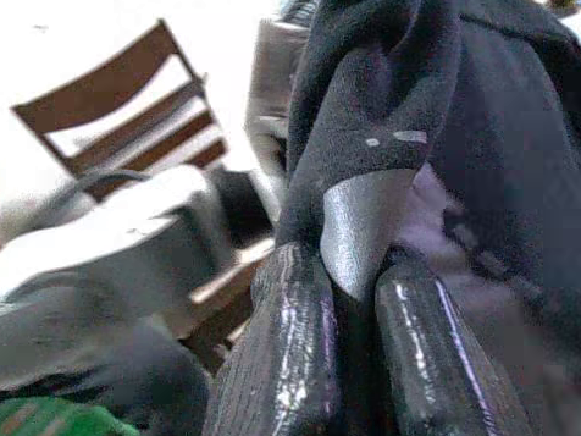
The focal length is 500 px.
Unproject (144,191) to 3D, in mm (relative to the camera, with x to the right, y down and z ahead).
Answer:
(-69, -13, 238)

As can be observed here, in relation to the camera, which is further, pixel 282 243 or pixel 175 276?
pixel 175 276

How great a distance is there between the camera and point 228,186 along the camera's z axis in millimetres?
236

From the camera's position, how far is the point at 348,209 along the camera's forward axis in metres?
0.086

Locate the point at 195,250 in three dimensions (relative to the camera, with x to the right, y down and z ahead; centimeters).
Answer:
(-4.4, 1.5, 23.1)

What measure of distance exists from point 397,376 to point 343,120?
5.1 cm

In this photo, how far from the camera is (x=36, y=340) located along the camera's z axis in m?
0.229

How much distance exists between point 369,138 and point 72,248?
0.589 ft

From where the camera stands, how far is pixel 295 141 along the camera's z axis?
11.5 centimetres

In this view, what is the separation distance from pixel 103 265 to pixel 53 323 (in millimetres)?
36

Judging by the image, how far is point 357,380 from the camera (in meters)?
0.073

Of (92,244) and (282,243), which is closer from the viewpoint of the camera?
(282,243)

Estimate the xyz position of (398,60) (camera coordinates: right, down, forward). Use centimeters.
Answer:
(2.4, -3.5, 11.0)

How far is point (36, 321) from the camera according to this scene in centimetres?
22.6

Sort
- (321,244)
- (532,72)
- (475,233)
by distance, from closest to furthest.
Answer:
1. (321,244)
2. (475,233)
3. (532,72)

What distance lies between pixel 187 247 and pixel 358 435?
0.170 metres

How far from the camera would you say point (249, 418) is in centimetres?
5.8

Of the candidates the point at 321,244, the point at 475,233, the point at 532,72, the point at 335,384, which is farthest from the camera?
the point at 532,72

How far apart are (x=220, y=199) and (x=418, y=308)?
176 mm

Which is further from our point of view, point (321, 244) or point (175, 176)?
point (175, 176)

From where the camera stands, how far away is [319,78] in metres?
0.109

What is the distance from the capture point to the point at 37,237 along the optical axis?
242 mm
